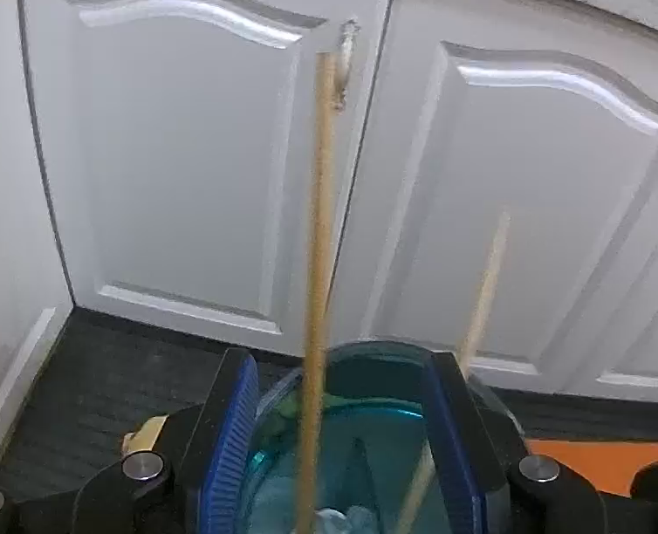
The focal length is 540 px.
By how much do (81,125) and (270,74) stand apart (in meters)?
0.278

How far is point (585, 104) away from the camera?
0.548 m

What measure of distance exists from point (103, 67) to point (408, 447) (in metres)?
0.583

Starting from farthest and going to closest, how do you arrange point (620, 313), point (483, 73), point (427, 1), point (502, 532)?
point (620, 313) > point (483, 73) > point (427, 1) > point (502, 532)

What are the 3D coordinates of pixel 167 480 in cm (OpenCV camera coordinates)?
(-2.5, 3.3, 7.7)

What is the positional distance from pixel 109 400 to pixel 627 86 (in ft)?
2.956

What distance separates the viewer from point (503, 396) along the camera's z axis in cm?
94.5

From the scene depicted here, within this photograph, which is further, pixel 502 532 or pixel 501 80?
pixel 501 80

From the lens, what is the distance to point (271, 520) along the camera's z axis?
181mm

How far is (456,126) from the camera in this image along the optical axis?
0.594 m

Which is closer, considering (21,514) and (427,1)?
(21,514)

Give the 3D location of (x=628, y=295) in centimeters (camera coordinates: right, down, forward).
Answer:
(46.1, 4.8, 73.8)

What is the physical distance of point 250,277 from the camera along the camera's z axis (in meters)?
0.809

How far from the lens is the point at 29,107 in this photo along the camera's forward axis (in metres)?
0.631

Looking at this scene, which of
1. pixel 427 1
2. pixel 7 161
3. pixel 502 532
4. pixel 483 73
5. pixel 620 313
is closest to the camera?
pixel 502 532

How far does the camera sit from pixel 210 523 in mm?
74

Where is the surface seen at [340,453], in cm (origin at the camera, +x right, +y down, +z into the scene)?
(0.5, 7.6, 21.1)

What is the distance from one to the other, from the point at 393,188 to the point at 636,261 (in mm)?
379

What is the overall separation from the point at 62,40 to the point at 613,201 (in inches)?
28.85

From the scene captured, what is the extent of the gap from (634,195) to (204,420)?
2.246 feet

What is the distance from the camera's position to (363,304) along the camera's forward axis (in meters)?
0.816

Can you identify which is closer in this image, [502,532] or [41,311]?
[502,532]

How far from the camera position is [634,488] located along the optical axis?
13.8cm
